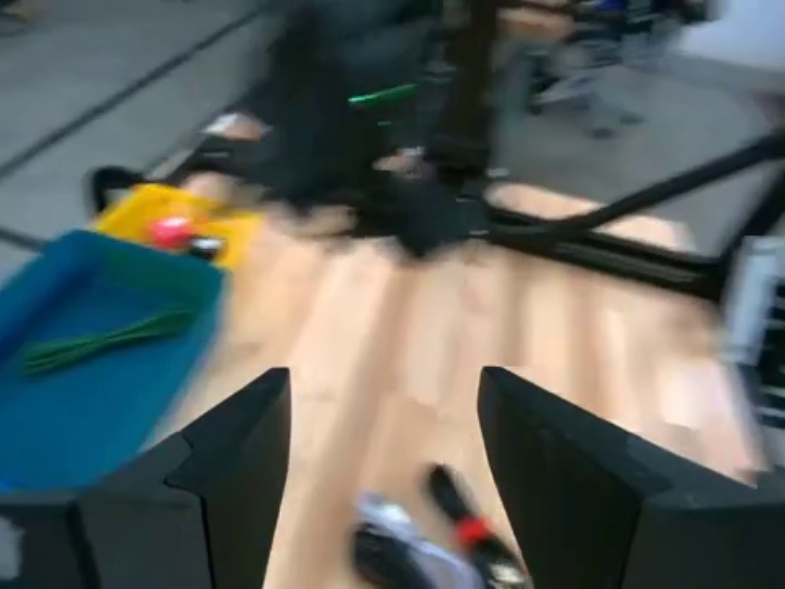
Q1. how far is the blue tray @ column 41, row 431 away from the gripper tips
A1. ~17.5 inches

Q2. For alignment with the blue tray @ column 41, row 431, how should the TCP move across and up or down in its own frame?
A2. left by 10.6 inches and down by 8.0 inches

